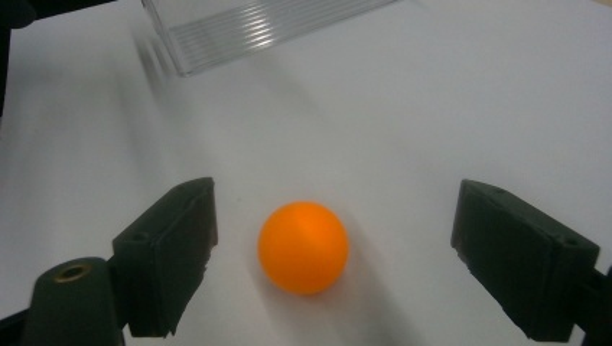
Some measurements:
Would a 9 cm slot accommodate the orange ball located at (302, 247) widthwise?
Yes

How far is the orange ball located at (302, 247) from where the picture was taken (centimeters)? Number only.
12.6

